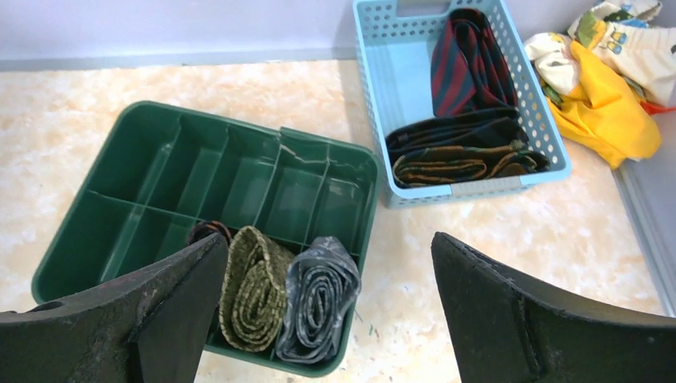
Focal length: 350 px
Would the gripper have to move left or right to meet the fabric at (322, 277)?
It's left for the fabric at (322, 277).
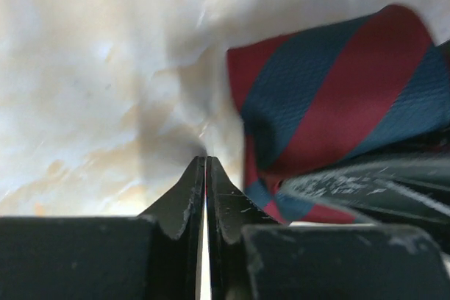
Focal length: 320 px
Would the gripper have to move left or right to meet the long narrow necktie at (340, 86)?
It's right for the long narrow necktie at (340, 86).
